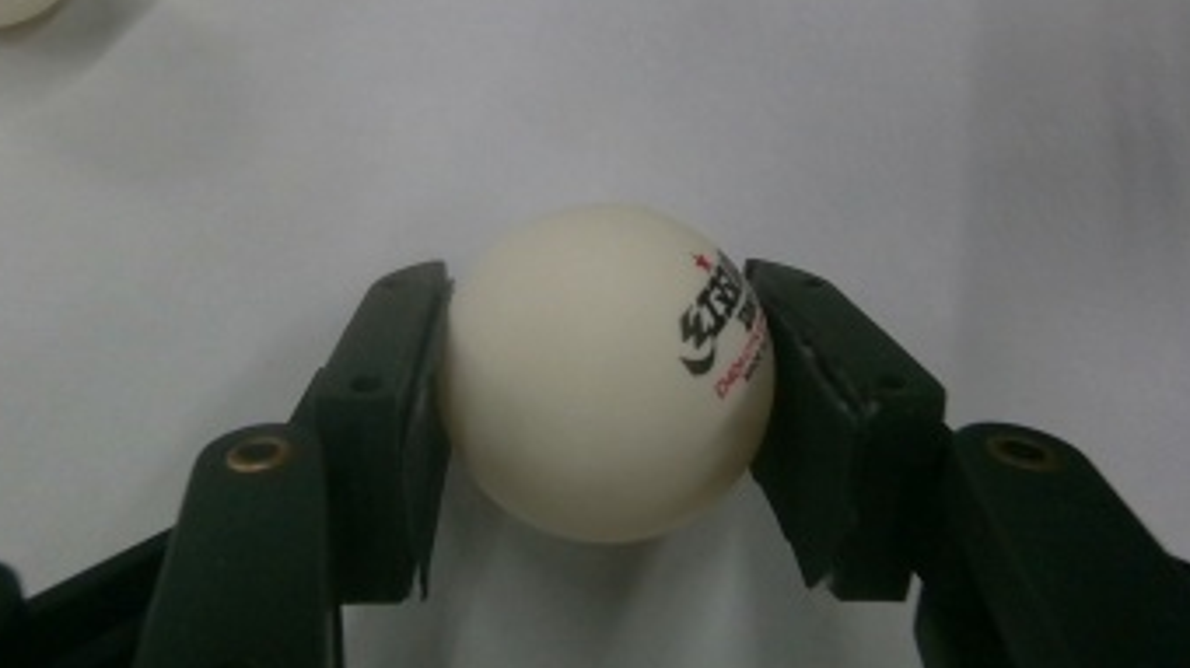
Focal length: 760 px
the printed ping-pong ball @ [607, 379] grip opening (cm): 3
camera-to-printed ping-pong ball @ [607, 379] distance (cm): 6
